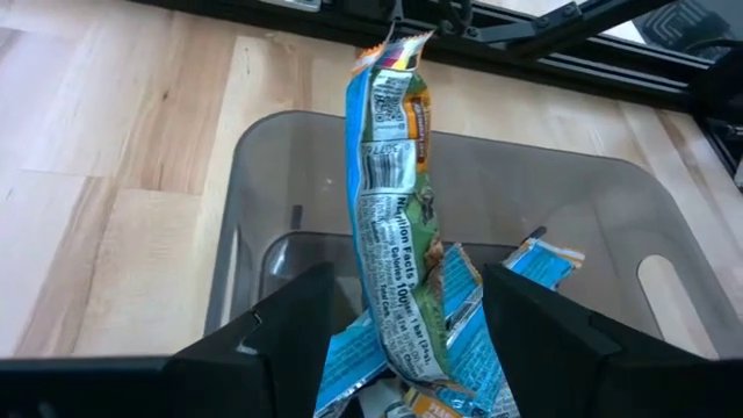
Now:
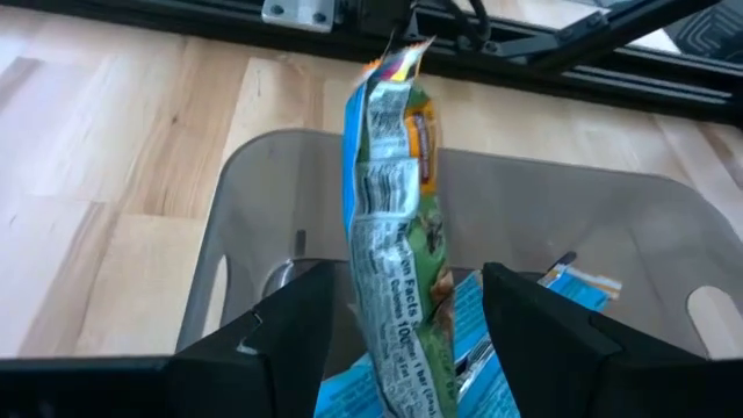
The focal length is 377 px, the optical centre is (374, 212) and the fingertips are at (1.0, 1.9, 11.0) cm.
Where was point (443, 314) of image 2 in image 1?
[434, 277]
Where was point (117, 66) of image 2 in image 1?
[102, 39]
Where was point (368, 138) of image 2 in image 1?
[371, 121]
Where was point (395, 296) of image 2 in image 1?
[395, 261]
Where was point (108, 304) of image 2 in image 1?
[113, 275]
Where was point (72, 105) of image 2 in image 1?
[58, 78]
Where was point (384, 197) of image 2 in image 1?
[385, 174]
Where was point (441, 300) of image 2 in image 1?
[433, 265]
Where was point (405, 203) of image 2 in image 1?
[403, 180]
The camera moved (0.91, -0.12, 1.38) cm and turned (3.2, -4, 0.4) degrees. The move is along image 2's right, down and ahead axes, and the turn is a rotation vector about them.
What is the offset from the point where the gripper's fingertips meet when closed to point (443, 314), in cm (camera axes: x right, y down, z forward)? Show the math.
Same point in image 1: (434, 277)
Lens distortion: small
With the camera's turn undone = (434, 277) rotated by (-3.2, 4, -0.4) degrees = (463, 299)
Shift in x = 463 - 443 = 20 px
Pixels from centre = 463 - 374 = 89 px
Depth = (focal length · move right - pixels from centre · move ahead) / shift = (377 · 0.91 - 89 · 1.38) / 20 = (343.07 - 122.82) / 20 = 220.25 / 20 = 11.0 cm
Right of the camera = (x - centre x) · depth / focal length = (443 - 374) · 11.0 / 377 = 2.0 cm
Down from the camera = (y - centre y) · depth / focal length = (314 - 212) · 11.0 / 377 = 3.0 cm
From the fingertips = (right, down, depth) - fingertips = (2.0, 3.0, 11.0) - (1.0, 1.9, 11.0) = (1.0, 1.1, 0.0) cm
Would closing now pinch that exact spot? maybe
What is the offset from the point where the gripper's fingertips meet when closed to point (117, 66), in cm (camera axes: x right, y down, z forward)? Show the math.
Same point in image 1: (102, 39)
Lens distortion: small
With the camera's turn undone = (102, 39) rotated by (-3.2, 4, -0.4) degrees = (145, 73)
Shift in x = 145 - 117 = 28 px
Pixels from centre = 145 - 374 = -229 px
Depth = (focal length · move right - pixels from centre · move ahead) / shift = (377 · 0.91 - (-229) · 1.38) / 28 = (343.07 - (-316.02)) / 28 = 659.09 / 28 = 23.5 cm
Right of the camera ≈ -16.2 cm
Down from the camera ≈ -9.2 cm
From the fingertips = (right, down, depth) - fingertips = (-16.2, -9.2, 23.5) - (1.0, 1.9, 11.0) = (-17.2, -11.1, 12.5) cm
Would closing now pinch that exact spot? no
